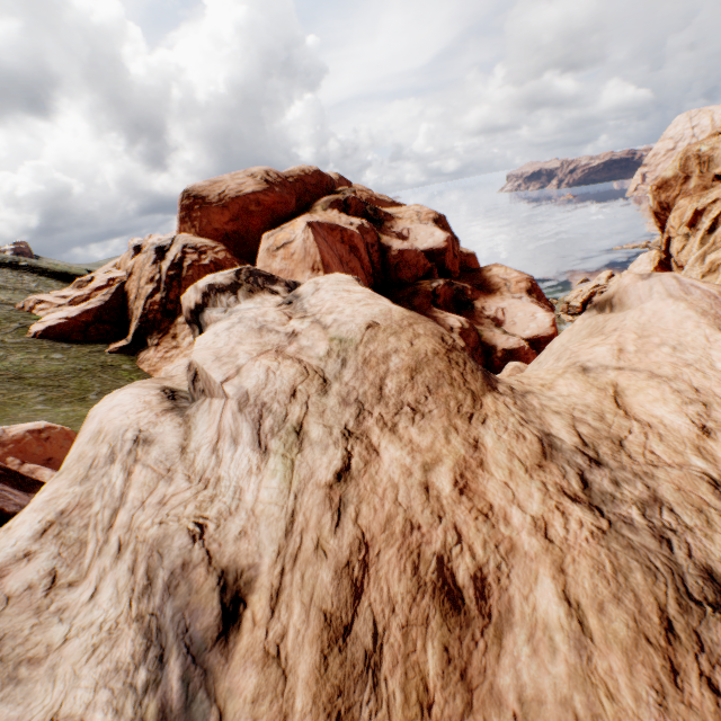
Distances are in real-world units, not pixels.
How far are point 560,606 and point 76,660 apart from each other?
175 cm

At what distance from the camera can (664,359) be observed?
2.33 m

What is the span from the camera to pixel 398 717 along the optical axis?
3.41 ft

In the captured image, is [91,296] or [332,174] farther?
[332,174]

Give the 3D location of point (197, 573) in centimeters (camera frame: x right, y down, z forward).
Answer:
(-62, 81, 138)

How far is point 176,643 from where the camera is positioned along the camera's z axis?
1.23 m

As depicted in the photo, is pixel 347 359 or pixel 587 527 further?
pixel 347 359

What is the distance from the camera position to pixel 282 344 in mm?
2307

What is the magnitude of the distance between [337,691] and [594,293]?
76.4 metres

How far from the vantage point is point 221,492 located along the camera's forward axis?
5.55ft

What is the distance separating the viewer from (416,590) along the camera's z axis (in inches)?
46.2

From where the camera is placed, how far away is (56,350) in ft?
105

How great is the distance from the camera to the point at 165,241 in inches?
1433

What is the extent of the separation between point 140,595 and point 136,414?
3.99 feet

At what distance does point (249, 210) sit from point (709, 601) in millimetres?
41945

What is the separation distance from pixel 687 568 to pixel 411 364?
129 centimetres

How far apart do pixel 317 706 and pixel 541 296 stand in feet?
160

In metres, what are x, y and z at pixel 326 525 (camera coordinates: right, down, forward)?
(-0.13, 0.65, 1.41)

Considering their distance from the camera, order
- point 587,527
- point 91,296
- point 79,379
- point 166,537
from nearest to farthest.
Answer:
point 587,527 → point 166,537 → point 79,379 → point 91,296

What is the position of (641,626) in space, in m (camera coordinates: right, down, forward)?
(0.87, 0.83, 1.12)

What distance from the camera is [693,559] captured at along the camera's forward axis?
1.26m

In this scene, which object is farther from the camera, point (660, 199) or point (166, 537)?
point (660, 199)

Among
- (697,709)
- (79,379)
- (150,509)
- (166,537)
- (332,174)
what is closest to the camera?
(697,709)
